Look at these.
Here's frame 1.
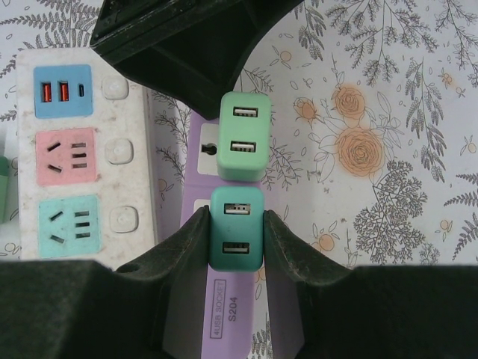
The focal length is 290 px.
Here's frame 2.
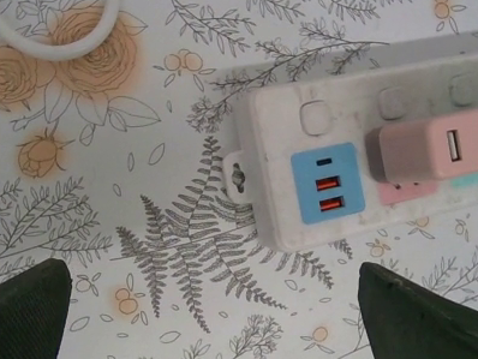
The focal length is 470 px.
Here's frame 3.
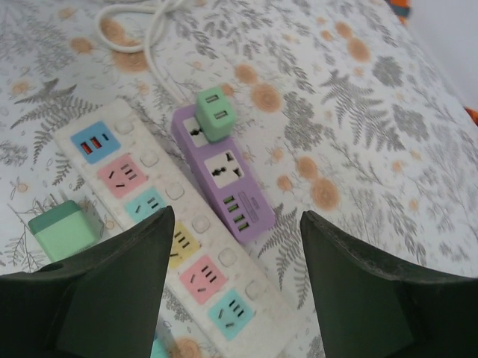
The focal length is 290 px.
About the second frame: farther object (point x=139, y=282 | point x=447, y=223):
point x=447, y=223
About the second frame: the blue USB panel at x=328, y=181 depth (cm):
22.9
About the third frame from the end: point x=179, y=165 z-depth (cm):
21.5
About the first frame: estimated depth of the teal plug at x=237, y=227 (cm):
13.7
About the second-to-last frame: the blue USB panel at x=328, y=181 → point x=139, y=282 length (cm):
10.5
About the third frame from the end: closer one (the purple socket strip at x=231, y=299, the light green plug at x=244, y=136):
light green plug
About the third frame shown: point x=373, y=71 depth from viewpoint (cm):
46.0
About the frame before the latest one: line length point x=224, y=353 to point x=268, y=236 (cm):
6.9
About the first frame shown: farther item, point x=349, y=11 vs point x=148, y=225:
point x=349, y=11
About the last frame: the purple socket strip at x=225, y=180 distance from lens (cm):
31.0
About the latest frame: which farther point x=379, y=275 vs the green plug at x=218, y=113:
green plug at x=218, y=113
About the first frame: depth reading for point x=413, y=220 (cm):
23.3
